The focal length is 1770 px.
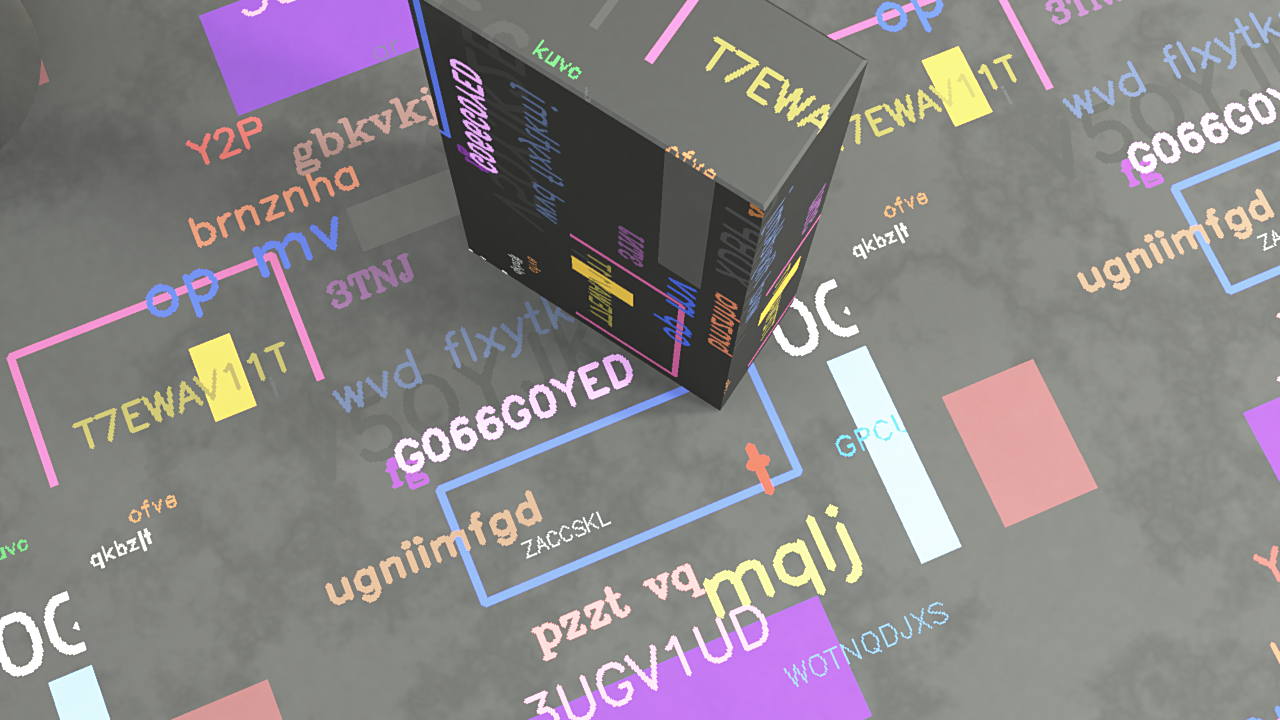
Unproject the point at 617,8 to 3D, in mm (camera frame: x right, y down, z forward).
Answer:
(-5, -74, 372)

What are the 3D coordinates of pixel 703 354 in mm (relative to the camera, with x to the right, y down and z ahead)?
(17, -1, 479)

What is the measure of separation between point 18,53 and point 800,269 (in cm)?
24.3

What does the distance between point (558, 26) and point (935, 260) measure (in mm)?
200

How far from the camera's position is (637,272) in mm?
451

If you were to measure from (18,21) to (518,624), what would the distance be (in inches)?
9.25

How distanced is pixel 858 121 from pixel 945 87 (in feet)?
0.098

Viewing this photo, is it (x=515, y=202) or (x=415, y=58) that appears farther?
(x=415, y=58)

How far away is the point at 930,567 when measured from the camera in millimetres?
510

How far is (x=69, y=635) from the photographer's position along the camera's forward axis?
1.647 feet

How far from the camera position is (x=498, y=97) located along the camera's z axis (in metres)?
0.398

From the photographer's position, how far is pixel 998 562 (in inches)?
20.10

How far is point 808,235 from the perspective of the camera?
1.514ft

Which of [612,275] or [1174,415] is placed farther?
[1174,415]

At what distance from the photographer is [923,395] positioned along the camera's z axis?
0.524 meters

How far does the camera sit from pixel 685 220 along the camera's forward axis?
0.395 metres

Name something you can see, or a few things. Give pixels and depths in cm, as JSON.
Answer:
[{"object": "box", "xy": [643, 162], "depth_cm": 37.9}]

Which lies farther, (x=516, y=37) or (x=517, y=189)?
(x=517, y=189)
